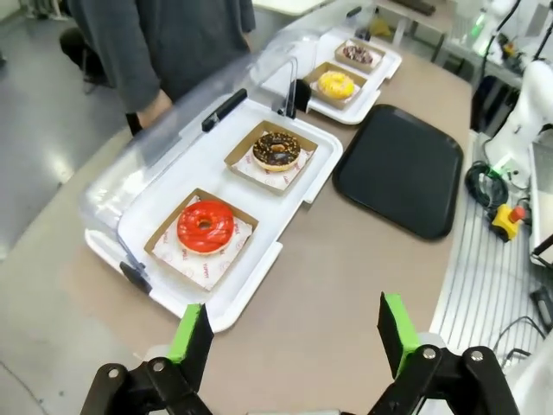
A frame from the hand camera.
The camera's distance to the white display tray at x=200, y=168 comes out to 592 millimeters.
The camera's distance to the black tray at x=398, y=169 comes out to 639 millimeters.
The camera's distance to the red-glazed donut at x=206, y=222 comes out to 498 millimeters.
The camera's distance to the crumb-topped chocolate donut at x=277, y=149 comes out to 597 millimeters.
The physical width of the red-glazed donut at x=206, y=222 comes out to 90 millimeters.
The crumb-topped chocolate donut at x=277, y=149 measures 89 millimeters across.
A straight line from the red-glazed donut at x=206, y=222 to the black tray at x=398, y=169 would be 418 millimeters long.
